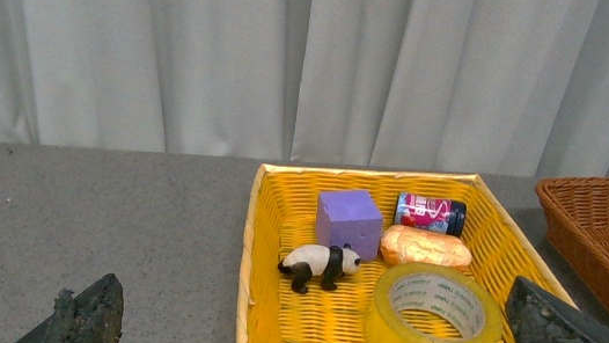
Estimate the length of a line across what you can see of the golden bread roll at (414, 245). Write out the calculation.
Real span ≈ 9.2 cm
Opposite edges: (380, 243), (468, 250)
Span in the image = sqrt((468 - 380)^2 + (250 - 243)^2) = 88 px
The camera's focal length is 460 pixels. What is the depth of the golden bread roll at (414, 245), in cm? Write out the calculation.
Distance from the camera = focal length * real span / span in the image = 460 * 9.2 / 88 = 48.1 cm
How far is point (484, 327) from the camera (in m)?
0.389
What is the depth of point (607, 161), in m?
0.726
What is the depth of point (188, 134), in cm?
73.2
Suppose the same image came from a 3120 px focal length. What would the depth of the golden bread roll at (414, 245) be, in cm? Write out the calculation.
Distance from the camera = focal length * real span / span in the image = 3120 * 9.2 / 88 = 326.2 cm
